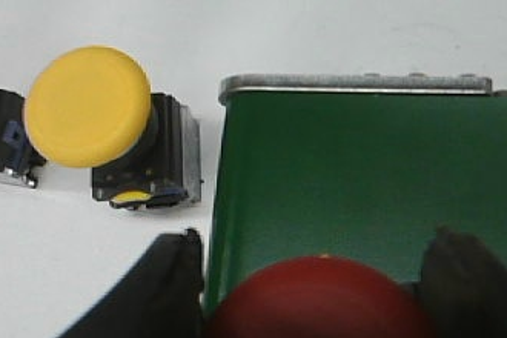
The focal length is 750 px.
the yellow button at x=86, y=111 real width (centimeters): 3.8
